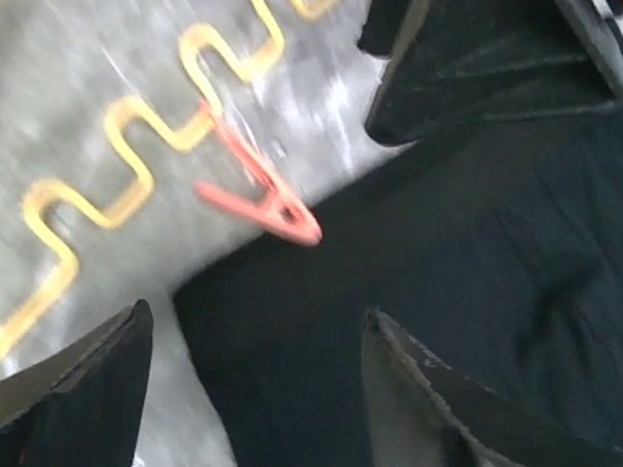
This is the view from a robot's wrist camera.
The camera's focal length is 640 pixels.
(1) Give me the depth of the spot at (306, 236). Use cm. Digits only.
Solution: 29.2
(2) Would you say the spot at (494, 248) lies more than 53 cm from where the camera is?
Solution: nope
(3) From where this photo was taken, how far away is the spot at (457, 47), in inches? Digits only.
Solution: 6.8
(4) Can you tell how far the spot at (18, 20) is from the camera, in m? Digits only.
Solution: 0.264
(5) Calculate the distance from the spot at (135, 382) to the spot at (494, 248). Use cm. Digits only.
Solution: 25.8
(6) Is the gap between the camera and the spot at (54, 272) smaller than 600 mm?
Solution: yep
